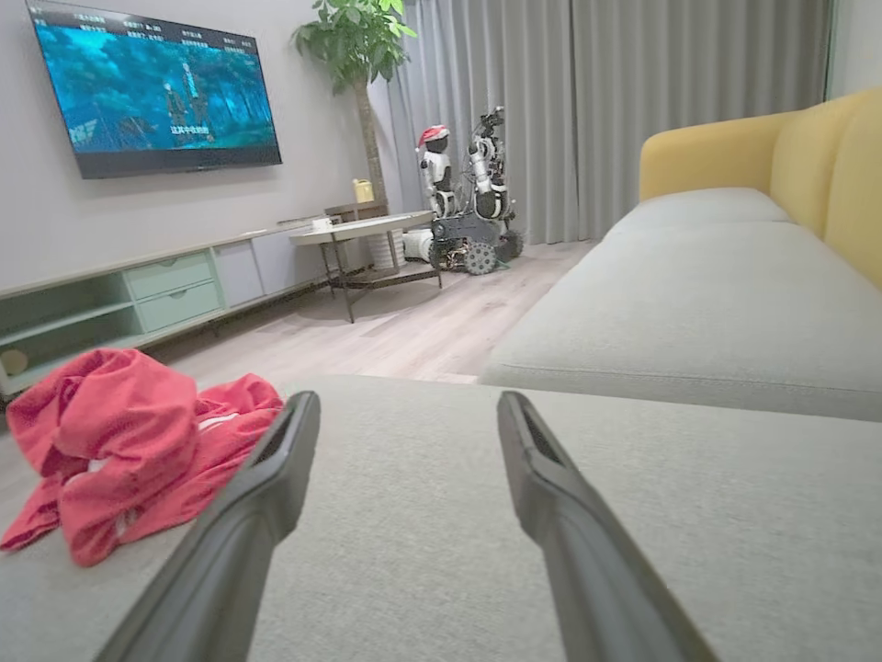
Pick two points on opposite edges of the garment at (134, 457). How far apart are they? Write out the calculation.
True size ~ 15.8 cm
Endpoints: (116, 548), (155, 360)
Apparent size = sqrt((155 - 116)**2 + (548 - 360)**2) = 192 px
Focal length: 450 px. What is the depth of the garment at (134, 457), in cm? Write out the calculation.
Distance = focal length * true size / apparent size = 450 * 15.8 / 192 = 37.0 cm
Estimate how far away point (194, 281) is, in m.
2.207
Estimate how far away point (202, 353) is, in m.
2.239
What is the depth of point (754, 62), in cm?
265.5
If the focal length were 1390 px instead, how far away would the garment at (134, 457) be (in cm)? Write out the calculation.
Distance = focal length * true size / apparent size = 1390 * 15.8 / 192 = 114.4 cm
